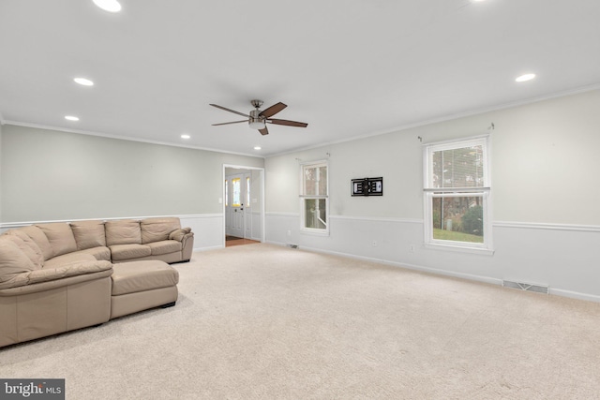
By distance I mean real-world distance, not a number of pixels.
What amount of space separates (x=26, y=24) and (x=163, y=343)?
2.72m

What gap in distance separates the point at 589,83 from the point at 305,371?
4336mm

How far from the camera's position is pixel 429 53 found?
8.22 ft

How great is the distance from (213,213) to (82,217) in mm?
2585

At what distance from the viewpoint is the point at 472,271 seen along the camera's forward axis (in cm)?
414

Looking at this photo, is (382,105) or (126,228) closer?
(382,105)

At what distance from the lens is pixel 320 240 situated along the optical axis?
6457 mm

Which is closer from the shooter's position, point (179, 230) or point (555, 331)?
point (555, 331)

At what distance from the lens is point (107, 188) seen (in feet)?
17.9

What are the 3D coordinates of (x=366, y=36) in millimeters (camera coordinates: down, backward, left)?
(-1327, -2225, -535)

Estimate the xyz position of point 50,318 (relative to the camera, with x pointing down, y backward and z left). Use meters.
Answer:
(1.04, -2.41, 2.19)

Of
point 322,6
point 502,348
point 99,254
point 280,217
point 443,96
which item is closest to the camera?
point 322,6

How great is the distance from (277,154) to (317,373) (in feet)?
20.1

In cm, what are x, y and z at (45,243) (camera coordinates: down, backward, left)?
(60, -381, 353)

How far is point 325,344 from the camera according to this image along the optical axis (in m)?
2.34

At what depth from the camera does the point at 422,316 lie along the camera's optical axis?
289 cm

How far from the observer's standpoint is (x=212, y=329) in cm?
262

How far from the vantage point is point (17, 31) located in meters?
2.15

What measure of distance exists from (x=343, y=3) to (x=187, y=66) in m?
1.64

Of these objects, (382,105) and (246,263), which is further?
(246,263)

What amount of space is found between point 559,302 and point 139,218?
6.98 meters

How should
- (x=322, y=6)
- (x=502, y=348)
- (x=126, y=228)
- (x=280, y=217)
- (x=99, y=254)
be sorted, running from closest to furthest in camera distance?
(x=322, y=6) < (x=502, y=348) < (x=99, y=254) < (x=126, y=228) < (x=280, y=217)

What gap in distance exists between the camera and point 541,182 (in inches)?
140
